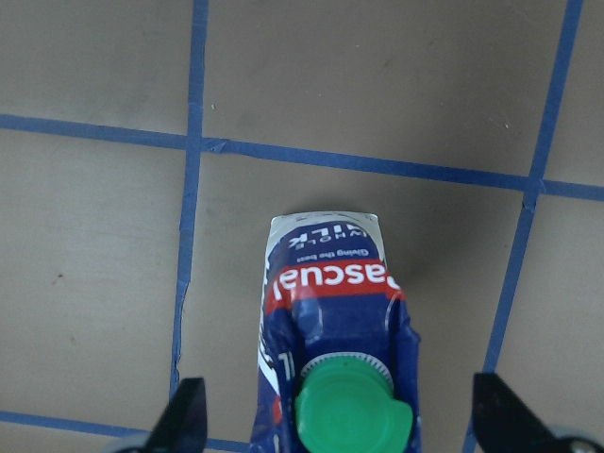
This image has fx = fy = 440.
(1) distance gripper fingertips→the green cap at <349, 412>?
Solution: Looks like 0.029 m.
